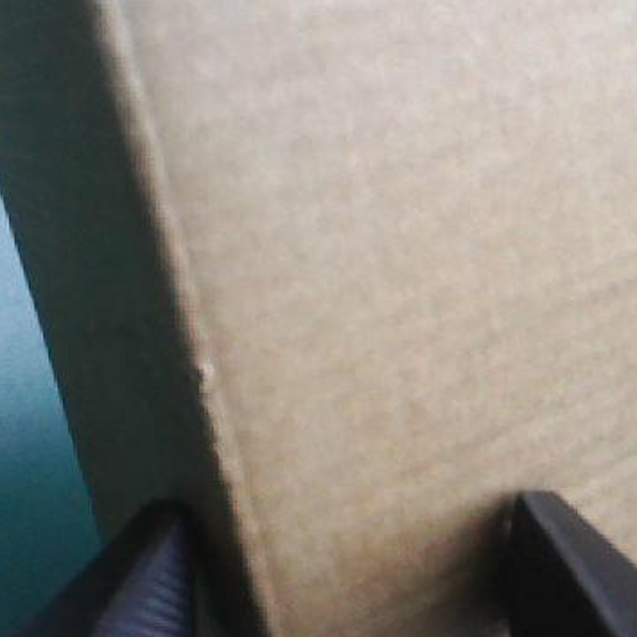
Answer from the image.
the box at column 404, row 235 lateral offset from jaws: Right by 0.5 cm
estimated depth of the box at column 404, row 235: 10.5 cm
